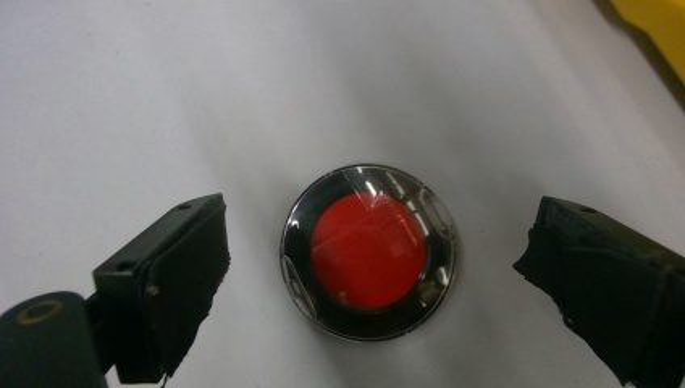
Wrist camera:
1. From this photo, how wide is the red disc? [cm]
I'd say 4.0 centimeters.
2. Tell me the distance from the camera to the red disc. [cm]
Looks like 12.3 centimeters.
